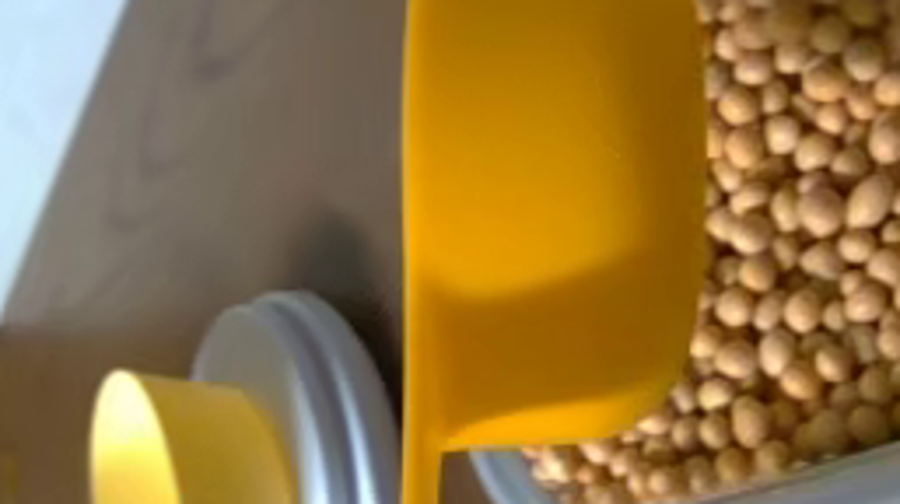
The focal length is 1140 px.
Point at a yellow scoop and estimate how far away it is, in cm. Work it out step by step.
Pixel: (555, 57)
Opposite edges: (409, 302), (696, 304)
Size in the image = √((696 - 409)² + (304 - 302)²) = 287 px
Real size ≈ 2.8 cm
Depth = focal length · real size / size in the image = 1140 · 2.8 / 287 = 11.1 cm
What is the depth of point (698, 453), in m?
0.19
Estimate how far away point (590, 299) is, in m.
0.11
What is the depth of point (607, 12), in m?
0.11
